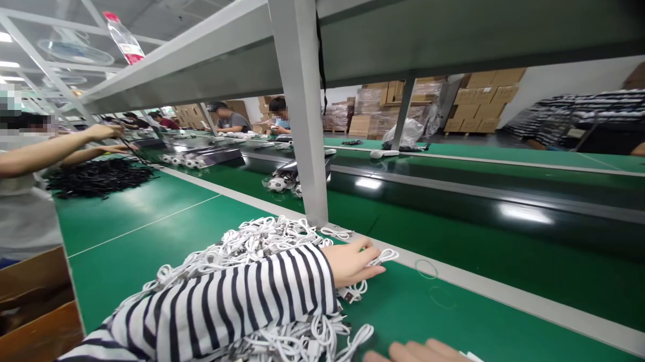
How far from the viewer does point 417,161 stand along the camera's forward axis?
1.01 meters

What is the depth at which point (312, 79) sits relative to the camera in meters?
0.23

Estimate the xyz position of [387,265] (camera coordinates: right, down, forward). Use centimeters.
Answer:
(12.0, 20.7, 30.8)

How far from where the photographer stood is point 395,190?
3.428 ft

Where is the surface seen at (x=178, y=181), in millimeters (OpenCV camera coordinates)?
(-658, 4, 769)

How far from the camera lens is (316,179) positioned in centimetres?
31.1

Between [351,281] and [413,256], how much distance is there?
0.17 m

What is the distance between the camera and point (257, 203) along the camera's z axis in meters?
0.53

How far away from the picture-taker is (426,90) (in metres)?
4.18

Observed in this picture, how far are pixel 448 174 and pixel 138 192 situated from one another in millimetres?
1432

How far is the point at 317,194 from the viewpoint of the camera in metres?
0.34

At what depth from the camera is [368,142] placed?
130.2cm

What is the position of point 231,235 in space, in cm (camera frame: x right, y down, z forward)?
(-17.5, 13.8, 31.9)

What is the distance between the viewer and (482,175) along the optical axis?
729 mm
